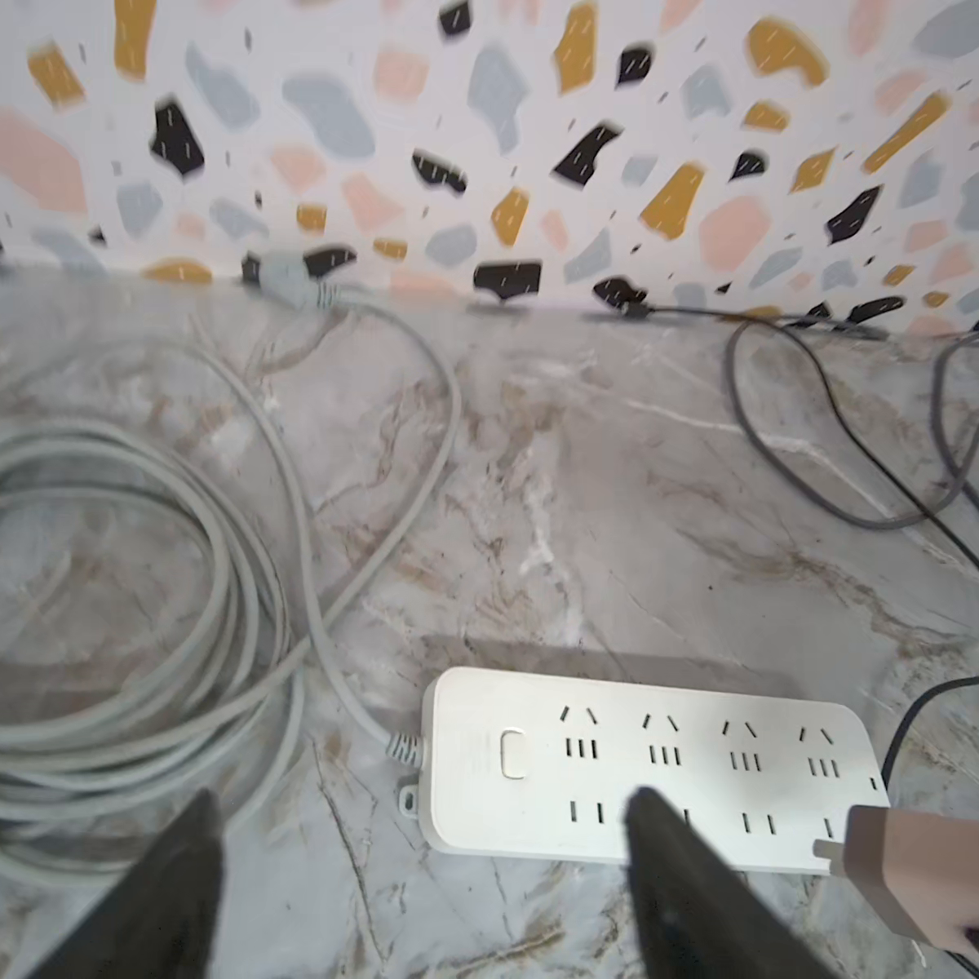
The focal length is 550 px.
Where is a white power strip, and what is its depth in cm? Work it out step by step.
Position in the image: (542, 749)
Opposite edges: (426, 757), (886, 798)
Size in the image = √((886 − 426)² + (798 − 757)²) = 462 px
Physical size ≈ 23.1 cm
Distance from the camera = focal length × physical size ÷ size in the image = 550 × 23.1 ÷ 462 = 27.5 cm
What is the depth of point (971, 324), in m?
0.52
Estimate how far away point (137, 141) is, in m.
0.32
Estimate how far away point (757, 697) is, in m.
0.29
